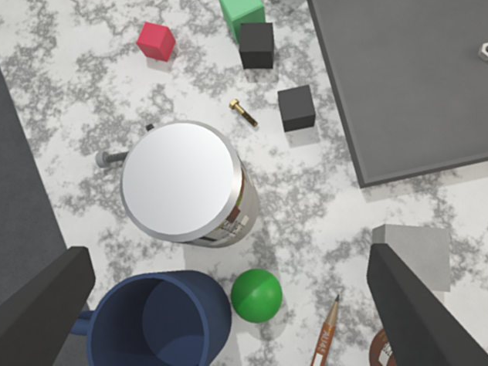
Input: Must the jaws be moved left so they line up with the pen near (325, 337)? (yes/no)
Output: no
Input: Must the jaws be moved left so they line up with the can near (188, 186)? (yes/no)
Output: yes
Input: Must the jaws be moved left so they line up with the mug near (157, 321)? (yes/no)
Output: yes
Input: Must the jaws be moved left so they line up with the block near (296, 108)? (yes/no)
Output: no
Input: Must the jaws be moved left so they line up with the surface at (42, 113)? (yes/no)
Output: yes
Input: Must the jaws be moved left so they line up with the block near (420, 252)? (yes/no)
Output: no
